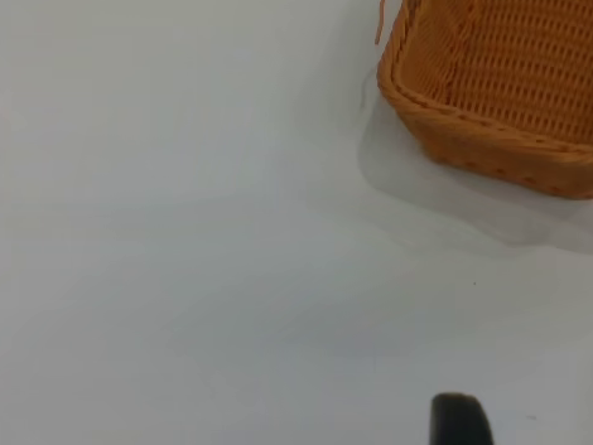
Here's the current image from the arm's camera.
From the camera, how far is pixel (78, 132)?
60.2 cm

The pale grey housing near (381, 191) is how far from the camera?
not in this picture

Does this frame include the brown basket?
yes

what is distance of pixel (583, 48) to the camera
60.7 cm

